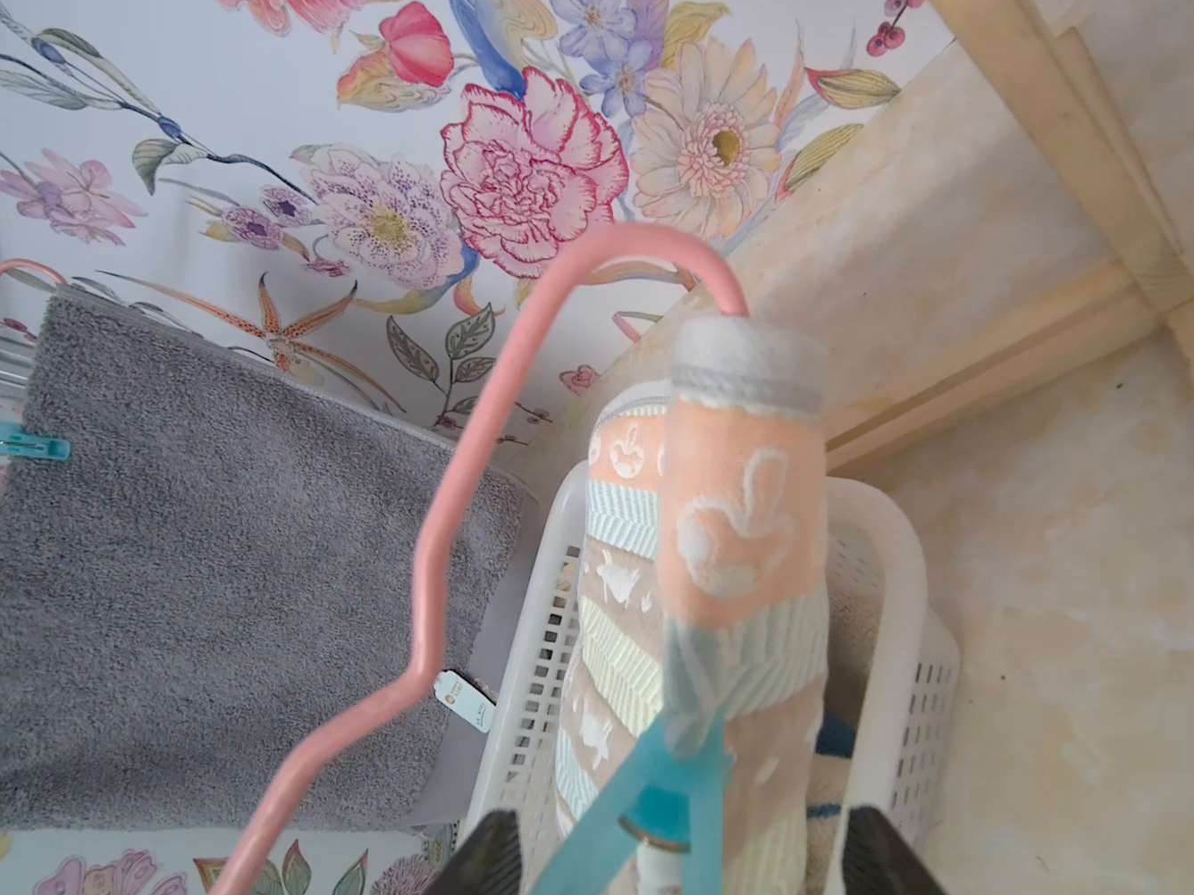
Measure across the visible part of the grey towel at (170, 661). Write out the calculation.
Real size ≈ 35.4 cm
Endpoints: (118, 827), (265, 367)
Size in pixels = sqrt((265 - 118)^2 + (827 - 367)^2) = 483 px
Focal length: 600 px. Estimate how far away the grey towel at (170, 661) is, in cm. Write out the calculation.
Depth = focal length * real size / size in pixels = 600 * 35.4 / 483 = 44.0 cm
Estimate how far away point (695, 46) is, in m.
0.345
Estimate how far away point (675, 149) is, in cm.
39.8
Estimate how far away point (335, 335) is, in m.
0.549
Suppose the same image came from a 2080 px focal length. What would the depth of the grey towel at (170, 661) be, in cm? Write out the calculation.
Depth = focal length * real size / size in pixels = 2080 * 35.4 / 483 = 152.4 cm
